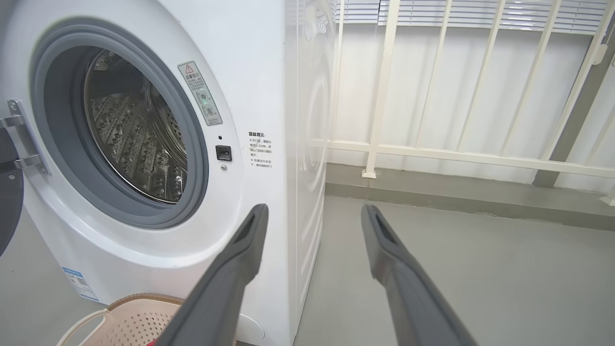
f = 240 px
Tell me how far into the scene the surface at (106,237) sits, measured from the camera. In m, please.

0.504 m

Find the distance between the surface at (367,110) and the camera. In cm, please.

125.1 cm

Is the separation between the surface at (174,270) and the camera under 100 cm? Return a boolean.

True

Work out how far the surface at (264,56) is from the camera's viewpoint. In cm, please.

26.4 cm

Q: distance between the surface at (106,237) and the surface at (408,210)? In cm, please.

114.2 cm

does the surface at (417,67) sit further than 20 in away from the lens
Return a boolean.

True

